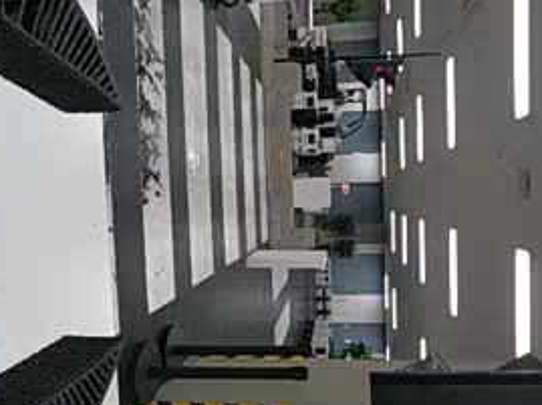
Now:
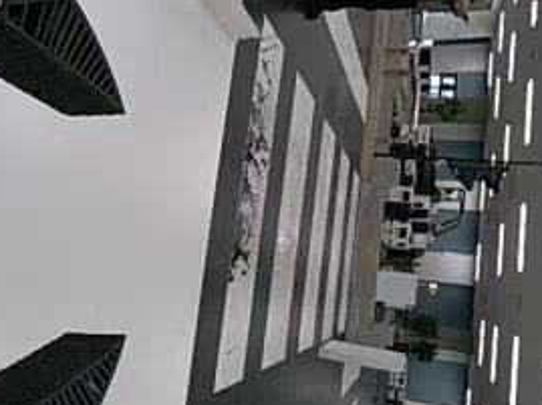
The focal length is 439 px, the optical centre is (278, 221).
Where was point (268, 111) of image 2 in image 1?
[154, 17]
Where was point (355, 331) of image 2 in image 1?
[278, 238]
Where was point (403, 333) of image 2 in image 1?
[324, 235]
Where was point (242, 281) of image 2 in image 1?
[157, 201]
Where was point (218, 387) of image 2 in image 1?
[152, 308]
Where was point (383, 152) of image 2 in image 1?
[283, 57]
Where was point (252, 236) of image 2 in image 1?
[160, 155]
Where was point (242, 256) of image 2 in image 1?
[153, 177]
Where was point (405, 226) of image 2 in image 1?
[313, 132]
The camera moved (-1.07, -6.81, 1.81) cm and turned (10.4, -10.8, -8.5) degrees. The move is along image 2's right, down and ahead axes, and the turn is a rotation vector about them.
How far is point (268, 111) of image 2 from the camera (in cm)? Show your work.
Match in image 1: (154, 17)
Lens distortion: small
Corrected for the turn = (154, 17) rotated by (-10.4, 10.8, 8.5) degrees = (267, 103)
Disparity in y = 103 - 111 = -8 px, too small to triangulate
Depth by eye ~ 287.1 cm
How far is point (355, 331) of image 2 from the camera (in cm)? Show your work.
Match in image 1: (278, 238)
Lens distortion: small
Corrected for the turn = (278, 238) rotated by (-10.4, 10.8, 8.5) degrees = (354, 326)
Disparity in y = 326 - 331 = -5 px, too small to triangulate
Depth by eye ~ 683.0 cm
